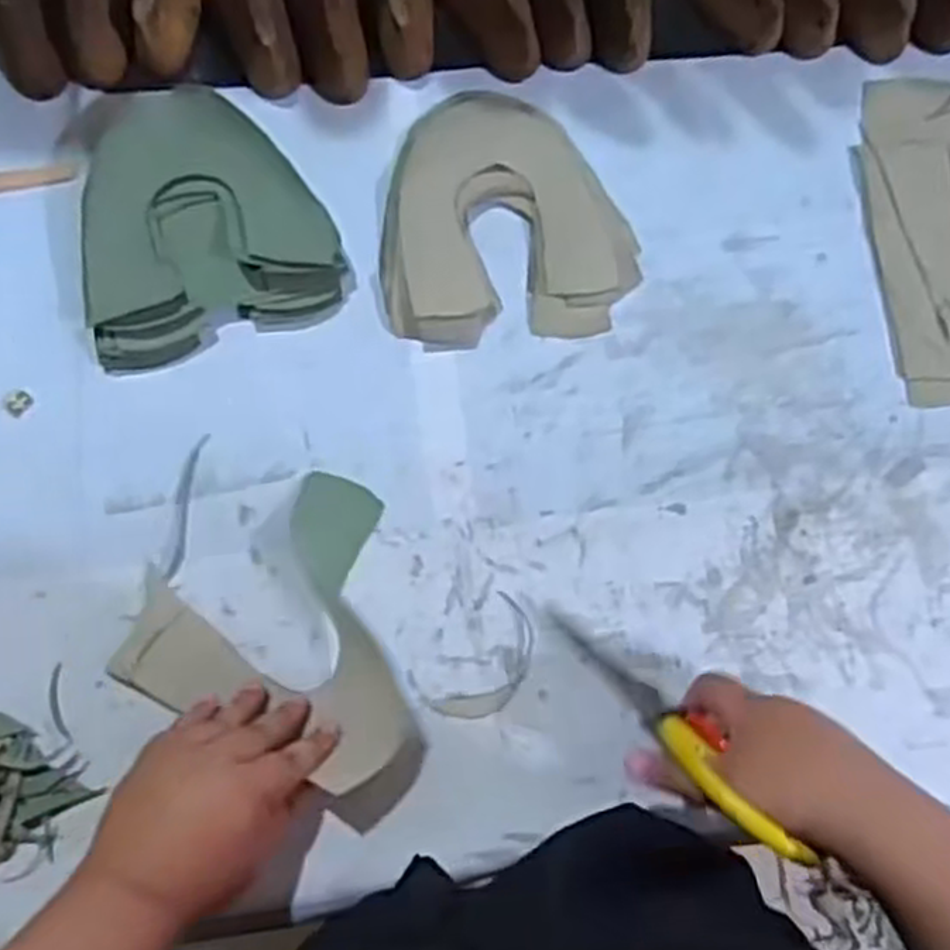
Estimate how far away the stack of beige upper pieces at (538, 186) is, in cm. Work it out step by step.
Endpoints: (379, 251), (639, 249)
True size ≈ 18.3 cm
Apparent size = √((639 - 379)² + (251 - 249)²) = 260 px
Focal length ≈ 1010 px
Depth = focal length × true size / apparent size = 1010 × 18.3 / 260 = 71.1 cm
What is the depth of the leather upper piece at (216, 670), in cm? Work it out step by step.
Endpoints: (147, 579), (424, 750)
True size ≈ 19.7 cm
Apparent size = √((424 - 147)² + (750 - 579)²) = 326 px
Depth = focal length × true size / apparent size = 1010 × 19.7 / 326 = 61.0 cm
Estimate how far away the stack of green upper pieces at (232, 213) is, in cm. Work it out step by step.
Endpoints: (175, 89), (175, 362)
True size ≈ 18.8 cm
Apparent size = 362 - 89 = 273 px
Depth = focal length × true size / apparent size = 1010 × 18.8 / 273 = 69.6 cm
